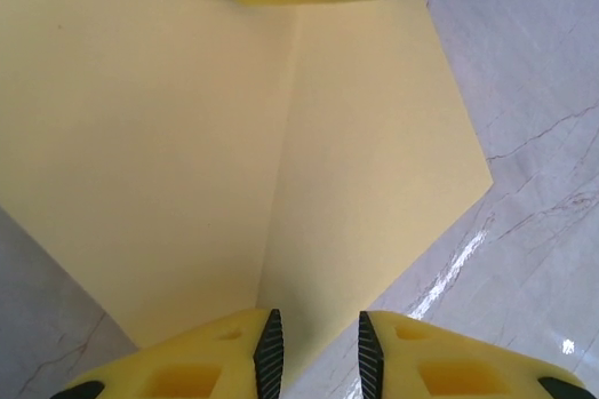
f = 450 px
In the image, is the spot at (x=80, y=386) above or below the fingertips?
below

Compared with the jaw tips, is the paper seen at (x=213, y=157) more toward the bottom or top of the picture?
top

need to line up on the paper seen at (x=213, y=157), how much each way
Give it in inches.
left: 0.8, up: 1.4

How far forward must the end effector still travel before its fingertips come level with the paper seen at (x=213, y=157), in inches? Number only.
0.4

